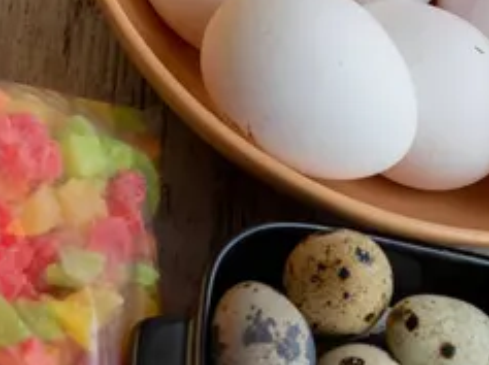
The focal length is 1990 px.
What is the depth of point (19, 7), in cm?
55.8
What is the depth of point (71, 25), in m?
0.560
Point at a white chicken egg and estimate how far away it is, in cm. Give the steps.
Position in the image: (310, 79)
Opposite edges: (219, 9), (405, 153)
Size in pixels = √((405 − 219)² + (153 − 9)²) = 235 px
True size ≈ 5.8 cm
Distance = focal length × true size / size in pixels = 1990 × 5.8 / 235 = 49.1 cm
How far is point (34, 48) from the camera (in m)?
0.554
